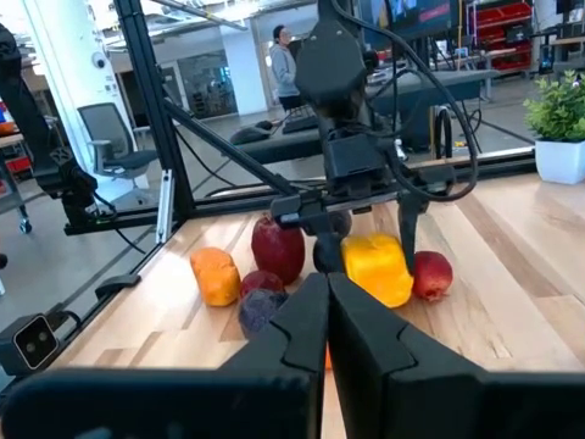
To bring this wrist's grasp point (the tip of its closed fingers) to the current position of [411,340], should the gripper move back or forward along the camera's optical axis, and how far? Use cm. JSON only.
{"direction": "back", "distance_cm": 4.1}

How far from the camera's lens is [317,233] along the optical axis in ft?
1.279

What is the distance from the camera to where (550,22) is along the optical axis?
4.330m

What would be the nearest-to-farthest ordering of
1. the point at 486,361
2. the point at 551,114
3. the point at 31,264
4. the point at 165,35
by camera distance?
the point at 486,361
the point at 551,114
the point at 31,264
the point at 165,35

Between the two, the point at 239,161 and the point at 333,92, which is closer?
the point at 333,92

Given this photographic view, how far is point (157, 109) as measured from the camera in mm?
714

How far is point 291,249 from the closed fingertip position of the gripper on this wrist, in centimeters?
35.3

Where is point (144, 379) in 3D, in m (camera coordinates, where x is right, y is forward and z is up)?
(-0.013, 0.035, -0.014)

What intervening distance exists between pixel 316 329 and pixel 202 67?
4.591 metres

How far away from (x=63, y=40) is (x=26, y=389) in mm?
3832

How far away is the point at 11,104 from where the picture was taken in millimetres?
673

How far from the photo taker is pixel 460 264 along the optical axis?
0.459m

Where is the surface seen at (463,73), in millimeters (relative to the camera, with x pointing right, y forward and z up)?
(490, 1141, 417)

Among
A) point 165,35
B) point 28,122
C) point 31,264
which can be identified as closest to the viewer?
point 28,122

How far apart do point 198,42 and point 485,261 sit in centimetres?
435.1

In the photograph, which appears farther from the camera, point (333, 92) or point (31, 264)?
point (31, 264)

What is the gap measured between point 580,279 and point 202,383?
1.515ft

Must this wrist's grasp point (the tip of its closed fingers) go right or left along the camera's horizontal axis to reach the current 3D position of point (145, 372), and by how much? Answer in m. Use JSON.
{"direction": "left", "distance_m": 0.024}

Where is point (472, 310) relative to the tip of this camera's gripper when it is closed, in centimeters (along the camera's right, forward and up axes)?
(16.1, 26.8, -6.7)

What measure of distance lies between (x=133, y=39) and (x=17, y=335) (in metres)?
0.517

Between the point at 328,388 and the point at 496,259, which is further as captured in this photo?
the point at 496,259

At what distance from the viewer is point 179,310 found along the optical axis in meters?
0.473

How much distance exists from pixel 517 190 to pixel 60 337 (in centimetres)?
67.2

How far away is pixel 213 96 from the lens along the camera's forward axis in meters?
4.348

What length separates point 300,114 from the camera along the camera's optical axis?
1227mm

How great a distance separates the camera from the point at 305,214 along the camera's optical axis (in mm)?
385

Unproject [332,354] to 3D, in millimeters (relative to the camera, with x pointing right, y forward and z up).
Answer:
(10, 96, -33)
